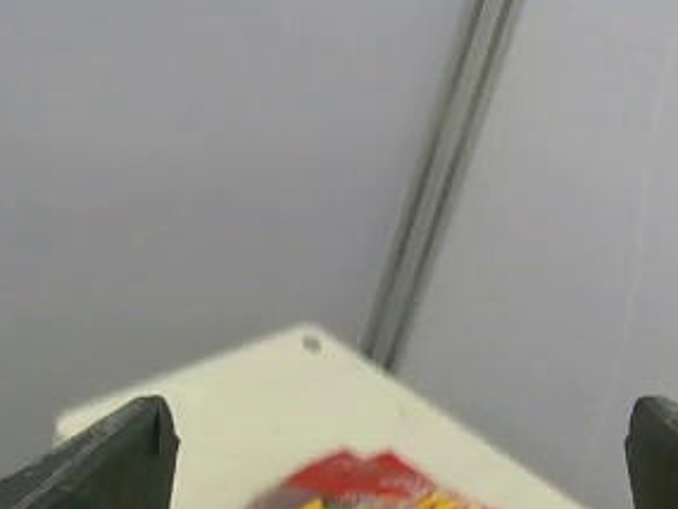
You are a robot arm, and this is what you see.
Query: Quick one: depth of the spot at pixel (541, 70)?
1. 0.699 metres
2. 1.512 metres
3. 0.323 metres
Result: 1. 0.699 metres
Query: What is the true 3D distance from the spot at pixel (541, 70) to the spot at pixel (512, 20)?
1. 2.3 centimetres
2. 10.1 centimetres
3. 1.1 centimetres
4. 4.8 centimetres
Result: 4. 4.8 centimetres
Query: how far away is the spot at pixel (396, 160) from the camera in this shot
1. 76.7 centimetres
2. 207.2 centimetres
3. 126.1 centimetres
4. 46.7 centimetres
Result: 1. 76.7 centimetres
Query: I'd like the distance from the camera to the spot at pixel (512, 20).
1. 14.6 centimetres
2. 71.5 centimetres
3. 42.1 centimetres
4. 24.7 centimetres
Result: 2. 71.5 centimetres
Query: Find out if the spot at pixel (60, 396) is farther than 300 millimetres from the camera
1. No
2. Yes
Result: 2. Yes
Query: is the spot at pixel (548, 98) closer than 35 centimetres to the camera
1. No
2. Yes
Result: 1. No
